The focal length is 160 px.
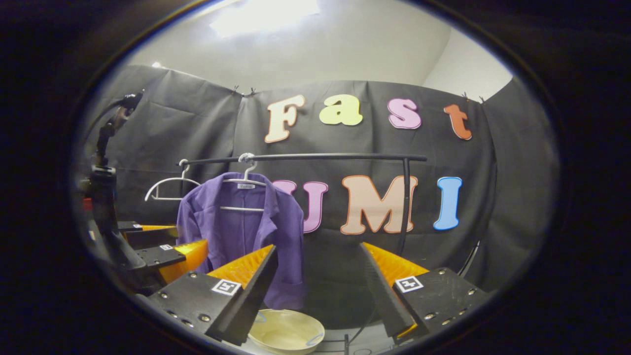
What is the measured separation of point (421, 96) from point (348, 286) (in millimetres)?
1281

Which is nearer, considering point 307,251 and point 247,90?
point 307,251

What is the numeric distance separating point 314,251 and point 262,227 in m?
0.400

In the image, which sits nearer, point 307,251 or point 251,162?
point 251,162

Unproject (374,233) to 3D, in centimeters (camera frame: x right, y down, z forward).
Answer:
(26.9, 26.9, 65.0)

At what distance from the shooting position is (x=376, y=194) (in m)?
0.656

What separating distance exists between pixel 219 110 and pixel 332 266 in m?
1.266

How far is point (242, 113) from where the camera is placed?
3.170 ft

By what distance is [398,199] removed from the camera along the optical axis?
0.632 meters

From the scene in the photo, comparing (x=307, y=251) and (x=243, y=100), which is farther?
(x=243, y=100)

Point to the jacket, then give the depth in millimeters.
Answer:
(241, 237), 429 millimeters

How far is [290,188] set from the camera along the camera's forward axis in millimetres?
791

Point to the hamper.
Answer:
(286, 331)

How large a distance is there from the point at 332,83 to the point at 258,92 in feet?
1.959

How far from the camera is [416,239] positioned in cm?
59.0

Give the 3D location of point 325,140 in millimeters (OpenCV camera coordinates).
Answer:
(48, -234, 774)

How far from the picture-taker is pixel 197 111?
0.664 m

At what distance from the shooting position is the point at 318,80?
0.903 m

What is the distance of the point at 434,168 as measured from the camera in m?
0.607
